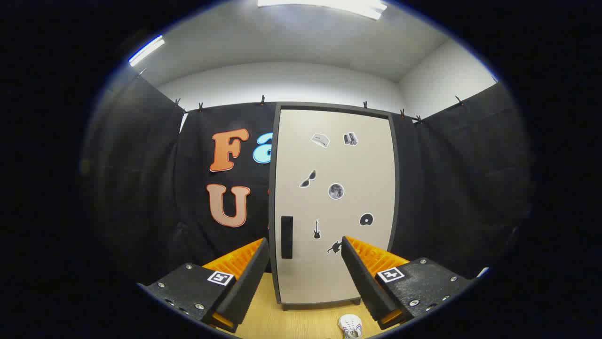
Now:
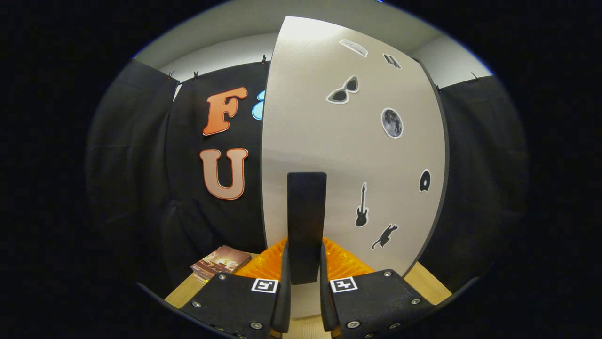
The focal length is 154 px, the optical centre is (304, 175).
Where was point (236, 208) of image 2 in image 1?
[237, 234]
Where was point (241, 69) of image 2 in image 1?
[243, 108]
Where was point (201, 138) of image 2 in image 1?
[208, 173]
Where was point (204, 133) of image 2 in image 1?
[211, 169]
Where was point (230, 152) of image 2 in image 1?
[234, 189]
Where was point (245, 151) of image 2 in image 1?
[248, 190]
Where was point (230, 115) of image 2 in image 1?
[234, 155]
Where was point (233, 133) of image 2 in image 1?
[236, 172]
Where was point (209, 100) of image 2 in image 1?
[214, 137]
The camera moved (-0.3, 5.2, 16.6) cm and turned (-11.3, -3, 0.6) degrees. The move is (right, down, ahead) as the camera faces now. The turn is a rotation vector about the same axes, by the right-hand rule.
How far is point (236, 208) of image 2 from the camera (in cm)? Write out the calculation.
In image 1: (237, 234)
Lens distortion: too large to triangulate
Depth by eye ≈ 71.0 cm
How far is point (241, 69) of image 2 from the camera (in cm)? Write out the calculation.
In image 1: (243, 108)
Lens distortion: too large to triangulate
Depth by eye ≈ 67.9 cm
